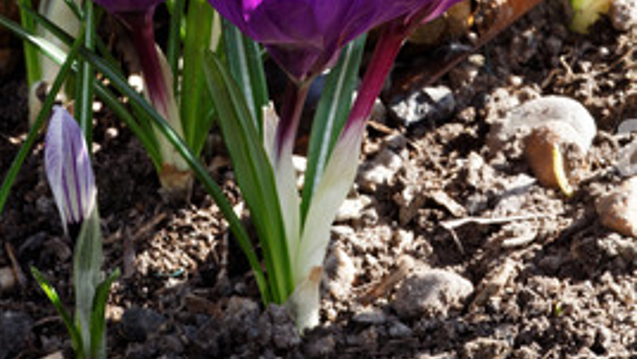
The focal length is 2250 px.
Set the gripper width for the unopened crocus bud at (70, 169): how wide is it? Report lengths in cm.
1 centimeter.

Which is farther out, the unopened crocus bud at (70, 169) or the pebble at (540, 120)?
The pebble.

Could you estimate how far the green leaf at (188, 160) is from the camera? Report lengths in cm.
51 centimeters.

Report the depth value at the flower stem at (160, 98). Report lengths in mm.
533 millimeters.

